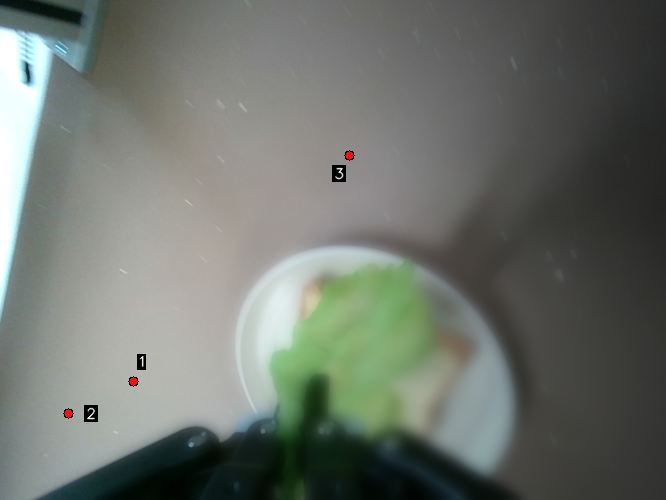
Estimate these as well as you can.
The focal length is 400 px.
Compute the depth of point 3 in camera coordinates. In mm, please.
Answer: Roughly 263 millimeters
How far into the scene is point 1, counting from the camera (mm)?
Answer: Roughly 423 millimeters
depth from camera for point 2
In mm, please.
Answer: Roughly 493 millimeters
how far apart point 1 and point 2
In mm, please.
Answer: Roughly 150 millimeters
